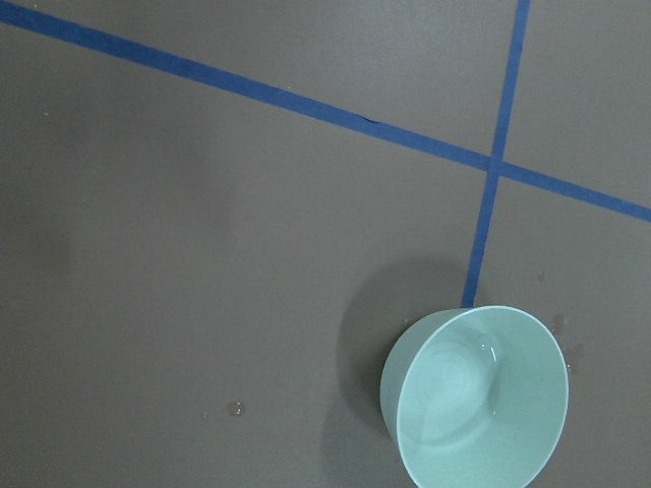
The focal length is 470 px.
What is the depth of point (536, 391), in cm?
30.1
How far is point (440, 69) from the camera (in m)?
0.299
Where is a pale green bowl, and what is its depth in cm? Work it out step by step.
Position in the image: (473, 388)
Edges: (380, 397), (568, 397)
Apparent span = 568 − 380 = 188 px
Real span ≈ 11.7 cm
Distance from the camera = focal length × real span ÷ apparent span = 470 × 11.7 ÷ 188 = 29.2 cm
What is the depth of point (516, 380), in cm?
31.0
